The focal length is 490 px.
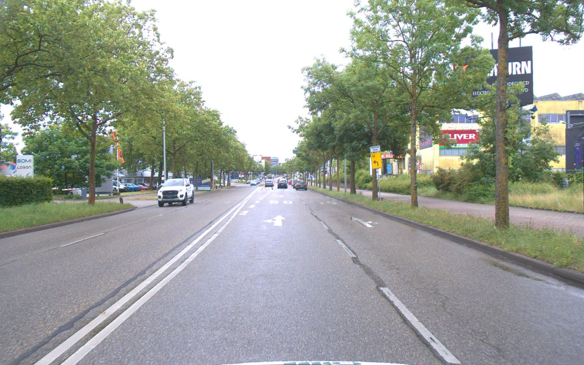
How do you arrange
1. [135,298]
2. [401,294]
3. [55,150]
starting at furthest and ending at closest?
[55,150] > [401,294] > [135,298]

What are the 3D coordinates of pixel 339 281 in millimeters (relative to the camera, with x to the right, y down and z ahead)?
(675, 1519, 7674)

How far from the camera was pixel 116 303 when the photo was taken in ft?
20.1

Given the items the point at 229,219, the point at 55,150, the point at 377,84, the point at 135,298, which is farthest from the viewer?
the point at 55,150

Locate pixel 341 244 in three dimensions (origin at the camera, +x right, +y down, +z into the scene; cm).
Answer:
(111, 153, 1219)

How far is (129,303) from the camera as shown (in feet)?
20.3

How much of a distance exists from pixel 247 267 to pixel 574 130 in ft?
113

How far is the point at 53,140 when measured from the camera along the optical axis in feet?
135

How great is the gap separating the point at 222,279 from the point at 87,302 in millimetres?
2110

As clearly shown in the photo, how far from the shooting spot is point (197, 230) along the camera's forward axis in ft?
50.6

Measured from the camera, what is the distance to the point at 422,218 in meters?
18.0

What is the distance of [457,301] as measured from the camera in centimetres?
649

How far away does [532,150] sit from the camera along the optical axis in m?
27.6

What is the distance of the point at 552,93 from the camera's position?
72.9 meters

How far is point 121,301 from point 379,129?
31.8m

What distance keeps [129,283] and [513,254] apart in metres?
7.62

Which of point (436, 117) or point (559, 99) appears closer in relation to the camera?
point (436, 117)

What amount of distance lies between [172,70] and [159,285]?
83.4 feet

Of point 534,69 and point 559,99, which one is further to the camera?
point 559,99

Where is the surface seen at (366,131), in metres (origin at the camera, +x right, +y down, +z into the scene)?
(5.20, -3.42, 36.45)

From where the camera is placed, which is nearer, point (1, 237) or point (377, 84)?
point (1, 237)

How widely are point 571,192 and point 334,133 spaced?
20.9m

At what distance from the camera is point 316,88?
28141 mm
